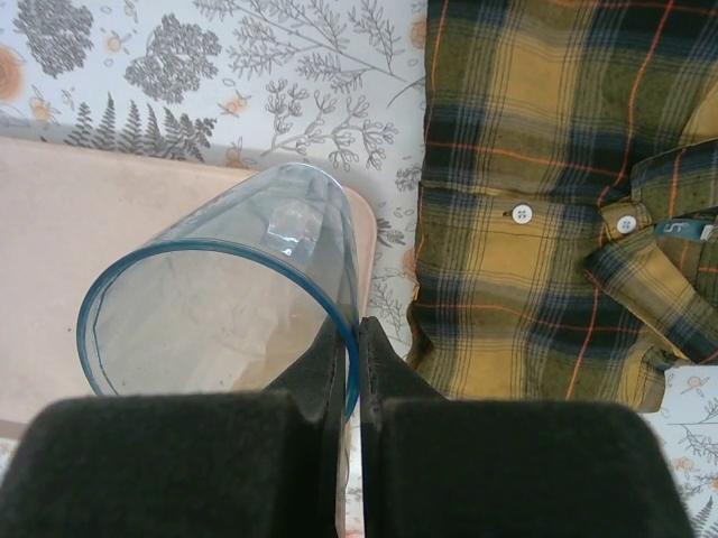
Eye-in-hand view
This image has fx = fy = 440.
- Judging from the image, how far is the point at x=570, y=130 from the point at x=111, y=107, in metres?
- Around 0.328 metres.
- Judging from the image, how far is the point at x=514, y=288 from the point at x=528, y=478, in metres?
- Around 0.293 metres.
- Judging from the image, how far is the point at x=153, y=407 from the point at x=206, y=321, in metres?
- Around 0.139 metres.
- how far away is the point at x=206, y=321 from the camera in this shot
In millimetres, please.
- Around 167 millimetres.
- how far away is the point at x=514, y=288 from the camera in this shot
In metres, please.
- Around 0.308 metres.
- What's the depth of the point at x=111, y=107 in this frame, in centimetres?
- Around 32.9 centimetres.
